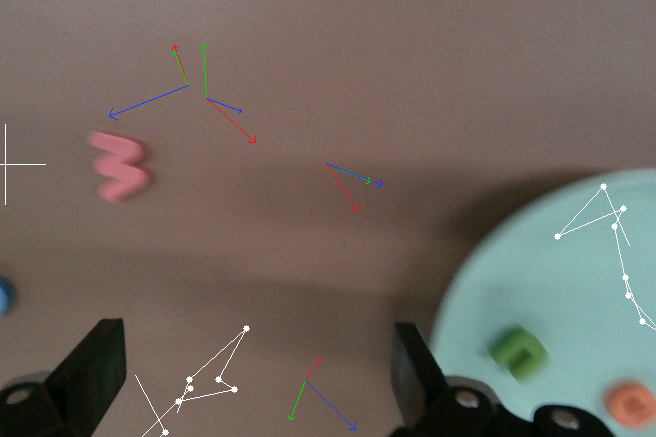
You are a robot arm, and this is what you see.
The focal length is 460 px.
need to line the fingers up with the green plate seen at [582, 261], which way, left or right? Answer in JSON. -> {"estimate": "right"}
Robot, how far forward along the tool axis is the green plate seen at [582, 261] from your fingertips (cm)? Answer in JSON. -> {"estimate_cm": 7.2}
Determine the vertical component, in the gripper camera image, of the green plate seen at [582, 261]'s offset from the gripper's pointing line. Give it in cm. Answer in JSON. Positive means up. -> {"up_cm": 0.2}
